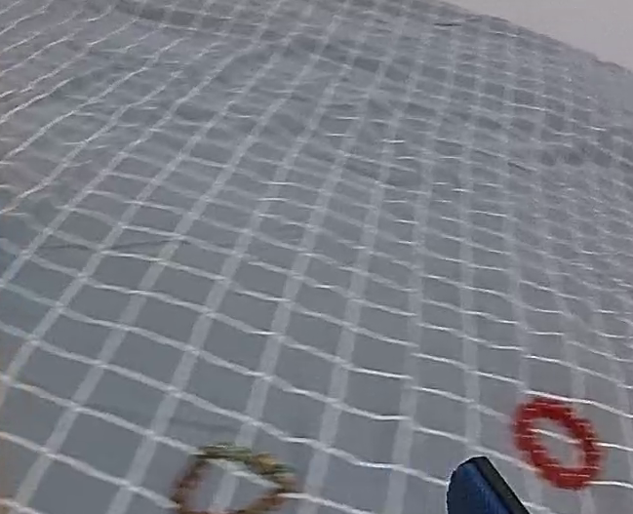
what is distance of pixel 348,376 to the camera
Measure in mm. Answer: Approximately 399 mm
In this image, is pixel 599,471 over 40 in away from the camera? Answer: No
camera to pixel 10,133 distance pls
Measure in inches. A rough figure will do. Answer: Approximately 22 in
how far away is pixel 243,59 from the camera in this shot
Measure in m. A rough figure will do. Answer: Approximately 0.81 m
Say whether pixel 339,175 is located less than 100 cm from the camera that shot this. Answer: Yes
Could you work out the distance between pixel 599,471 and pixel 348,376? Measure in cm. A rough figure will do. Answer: Approximately 20 cm
